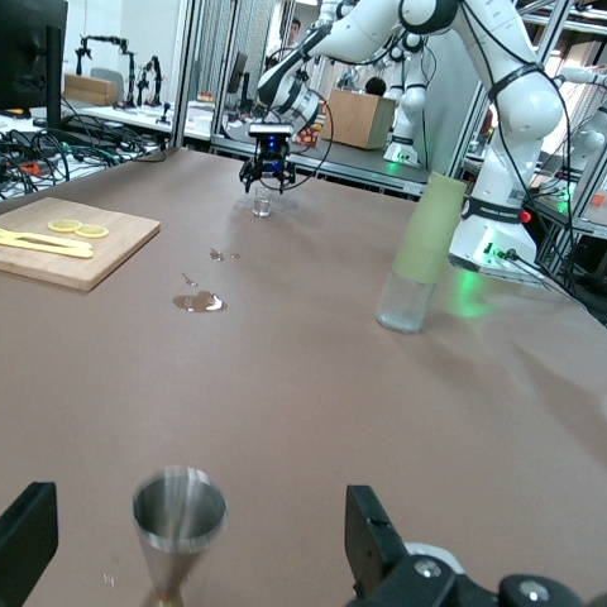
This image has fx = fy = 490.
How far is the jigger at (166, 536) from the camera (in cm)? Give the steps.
Actual size: about 3.7 cm
Opposite edges: (138, 536), (216, 536)
Apparent size = 216 - 138 = 78 px
Distance = focal length * actual size / apparent size = 490 * 3.7 / 78 = 23.2 cm
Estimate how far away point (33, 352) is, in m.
0.529
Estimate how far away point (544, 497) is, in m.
0.468
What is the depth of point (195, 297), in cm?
72.7
